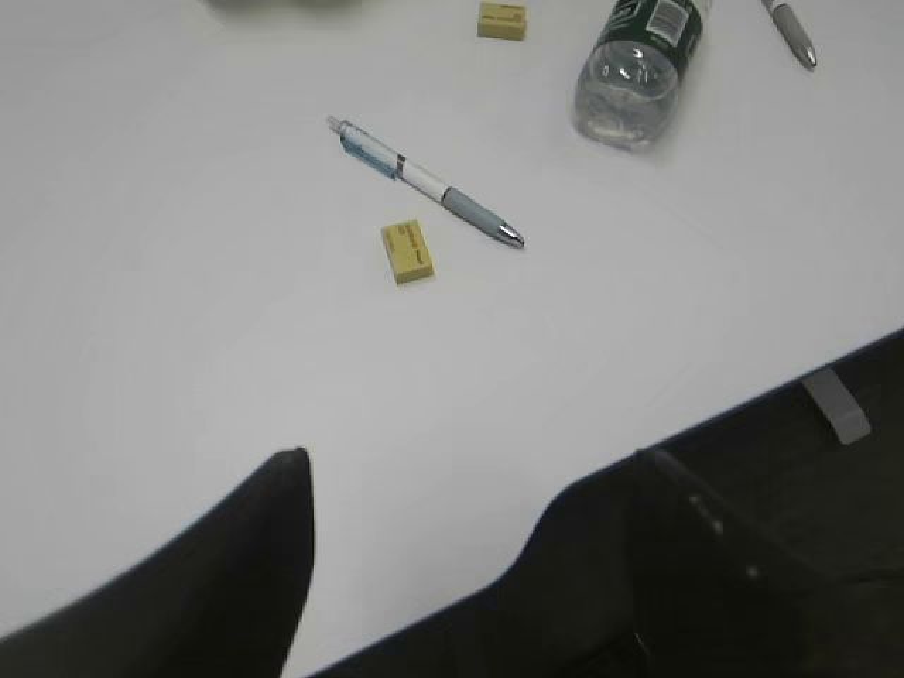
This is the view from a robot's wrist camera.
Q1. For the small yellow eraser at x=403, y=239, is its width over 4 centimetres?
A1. no

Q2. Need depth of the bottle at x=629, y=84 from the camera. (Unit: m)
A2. 0.397 metres

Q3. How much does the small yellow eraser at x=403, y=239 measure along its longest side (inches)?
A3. 1.3 inches

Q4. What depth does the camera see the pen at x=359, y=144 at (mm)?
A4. 421 millimetres

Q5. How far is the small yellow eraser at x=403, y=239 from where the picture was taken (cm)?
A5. 38.4 centimetres

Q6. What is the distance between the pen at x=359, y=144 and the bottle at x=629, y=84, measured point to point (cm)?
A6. 16.1 centimetres

